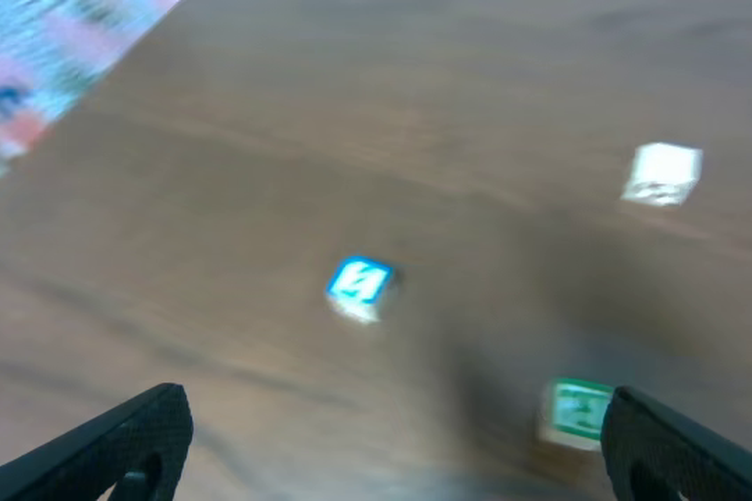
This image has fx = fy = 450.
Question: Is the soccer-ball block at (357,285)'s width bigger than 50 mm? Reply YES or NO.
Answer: NO

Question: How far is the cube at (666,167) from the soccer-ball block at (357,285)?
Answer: 0.233 m

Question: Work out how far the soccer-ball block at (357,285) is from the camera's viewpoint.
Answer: 0.298 m

